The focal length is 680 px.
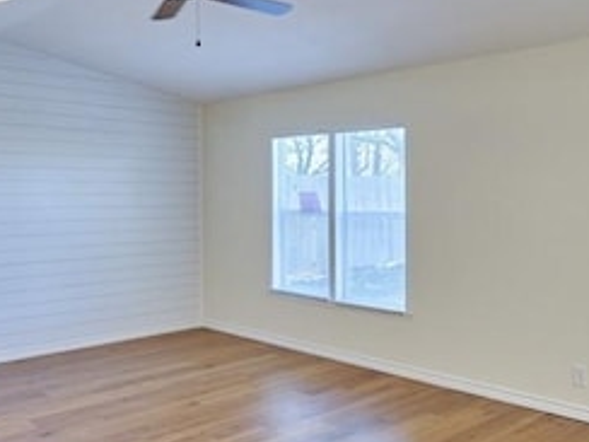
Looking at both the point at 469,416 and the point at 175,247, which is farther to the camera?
the point at 175,247

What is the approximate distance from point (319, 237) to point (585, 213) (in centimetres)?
258

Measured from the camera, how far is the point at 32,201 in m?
6.28

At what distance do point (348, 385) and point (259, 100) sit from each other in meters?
2.93

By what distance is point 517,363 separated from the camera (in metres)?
4.57

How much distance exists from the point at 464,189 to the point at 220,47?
7.11 ft

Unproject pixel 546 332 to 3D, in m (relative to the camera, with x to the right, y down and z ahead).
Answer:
(1.70, 0.74, 4.40)

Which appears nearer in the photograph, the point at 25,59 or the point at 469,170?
the point at 469,170

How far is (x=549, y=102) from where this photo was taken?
14.1 feet

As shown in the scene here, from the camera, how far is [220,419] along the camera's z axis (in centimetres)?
448

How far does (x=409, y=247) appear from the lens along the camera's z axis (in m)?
5.28

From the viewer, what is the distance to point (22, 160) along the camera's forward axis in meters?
6.21

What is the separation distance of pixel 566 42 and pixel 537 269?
1.49 m

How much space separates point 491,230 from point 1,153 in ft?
13.8

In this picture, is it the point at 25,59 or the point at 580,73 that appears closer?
the point at 580,73

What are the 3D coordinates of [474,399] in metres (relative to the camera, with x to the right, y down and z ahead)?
(1.29, 1.26, 4.70)

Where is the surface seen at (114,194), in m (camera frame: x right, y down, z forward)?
(-1.71, -0.26, 6.77)

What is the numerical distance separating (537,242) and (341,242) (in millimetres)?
1915

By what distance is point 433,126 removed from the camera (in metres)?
5.05

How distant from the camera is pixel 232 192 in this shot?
703 cm

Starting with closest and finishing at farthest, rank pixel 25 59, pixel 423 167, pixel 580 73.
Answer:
pixel 580 73 → pixel 423 167 → pixel 25 59

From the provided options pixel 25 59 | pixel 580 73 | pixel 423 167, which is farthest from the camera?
pixel 25 59

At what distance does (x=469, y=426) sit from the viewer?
13.7 ft
